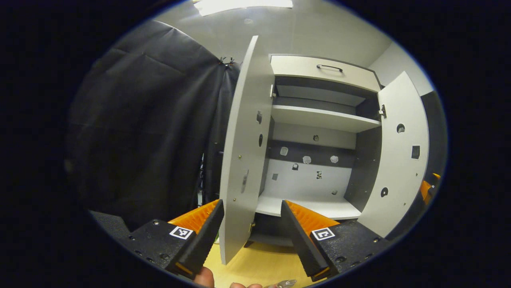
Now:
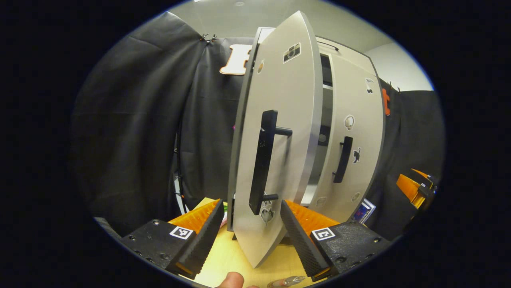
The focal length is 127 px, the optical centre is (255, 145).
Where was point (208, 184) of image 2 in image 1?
hidden
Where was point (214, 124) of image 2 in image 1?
hidden
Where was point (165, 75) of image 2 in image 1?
[190, 102]
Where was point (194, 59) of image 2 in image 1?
[216, 84]
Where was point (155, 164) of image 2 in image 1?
[181, 177]
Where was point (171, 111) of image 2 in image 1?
[197, 134]
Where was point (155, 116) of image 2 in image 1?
[183, 137]
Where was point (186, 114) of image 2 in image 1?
[212, 136]
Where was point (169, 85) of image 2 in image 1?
[194, 111]
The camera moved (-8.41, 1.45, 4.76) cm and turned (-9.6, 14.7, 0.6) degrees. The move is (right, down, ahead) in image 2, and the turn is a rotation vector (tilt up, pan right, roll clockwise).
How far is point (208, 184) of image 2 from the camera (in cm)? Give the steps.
In image 1: hidden, so can't triangulate
Estimated depth ≈ 77.1 cm
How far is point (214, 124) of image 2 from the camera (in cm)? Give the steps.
In image 1: hidden, so can't triangulate
Estimated depth ≈ 72.1 cm
